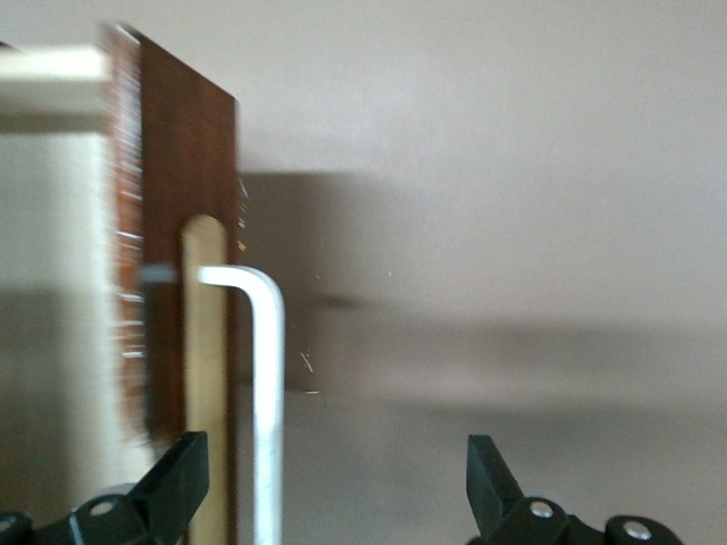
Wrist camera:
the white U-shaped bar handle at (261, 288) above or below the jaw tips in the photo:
Above.
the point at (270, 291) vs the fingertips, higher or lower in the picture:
Higher.
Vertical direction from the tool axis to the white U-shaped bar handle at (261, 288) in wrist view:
Up.
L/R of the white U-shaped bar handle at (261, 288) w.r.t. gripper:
Left.
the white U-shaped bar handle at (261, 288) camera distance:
162 millimetres.
